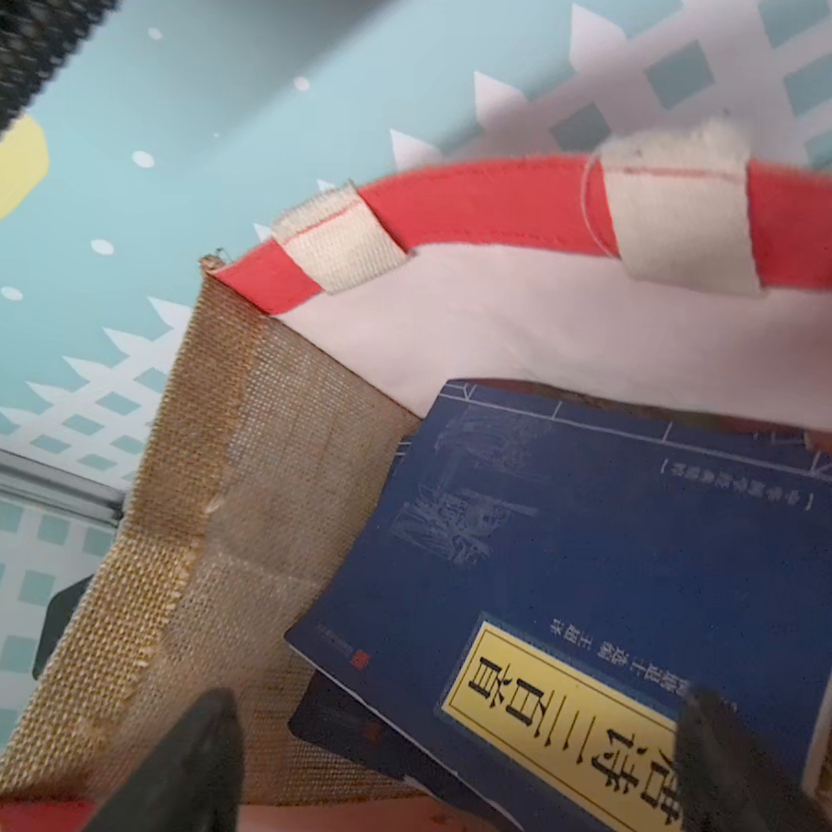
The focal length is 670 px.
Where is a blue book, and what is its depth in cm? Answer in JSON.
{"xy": [594, 559], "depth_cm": 23.8}
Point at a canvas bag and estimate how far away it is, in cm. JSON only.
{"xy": [660, 271], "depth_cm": 17.5}
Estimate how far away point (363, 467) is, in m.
0.312
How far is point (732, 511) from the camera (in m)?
0.223
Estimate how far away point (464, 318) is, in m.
0.263
